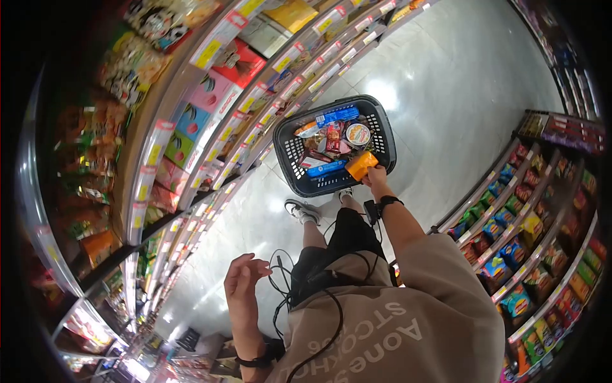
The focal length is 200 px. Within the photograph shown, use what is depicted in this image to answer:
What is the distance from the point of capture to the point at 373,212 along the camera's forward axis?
528mm

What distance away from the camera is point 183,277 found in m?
1.916

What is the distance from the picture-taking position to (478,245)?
895mm

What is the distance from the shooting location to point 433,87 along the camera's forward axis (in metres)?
1.016

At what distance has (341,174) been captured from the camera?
1036 mm

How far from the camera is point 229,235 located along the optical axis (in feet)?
5.178

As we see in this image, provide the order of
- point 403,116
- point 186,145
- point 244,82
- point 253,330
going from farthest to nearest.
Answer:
point 403,116 → point 186,145 → point 244,82 → point 253,330

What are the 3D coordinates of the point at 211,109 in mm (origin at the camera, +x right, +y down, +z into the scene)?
(-248, -208, 396)

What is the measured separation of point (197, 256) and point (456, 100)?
2674mm

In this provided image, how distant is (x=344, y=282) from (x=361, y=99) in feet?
2.354

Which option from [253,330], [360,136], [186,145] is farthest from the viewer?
[360,136]

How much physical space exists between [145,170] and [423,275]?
0.528 meters

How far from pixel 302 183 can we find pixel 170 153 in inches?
24.47

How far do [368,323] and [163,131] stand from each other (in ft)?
1.429

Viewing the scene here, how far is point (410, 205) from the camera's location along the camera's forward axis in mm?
1363

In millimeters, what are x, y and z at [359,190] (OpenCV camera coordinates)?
(328, -34, 1371)

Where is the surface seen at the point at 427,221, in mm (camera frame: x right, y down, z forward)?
(891, 204, 1346)

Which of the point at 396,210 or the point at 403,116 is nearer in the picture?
the point at 396,210

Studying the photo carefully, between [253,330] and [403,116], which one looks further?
[403,116]

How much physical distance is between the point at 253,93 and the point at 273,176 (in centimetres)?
98.3

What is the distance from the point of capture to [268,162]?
1361mm

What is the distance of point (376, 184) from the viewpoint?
59.4 cm
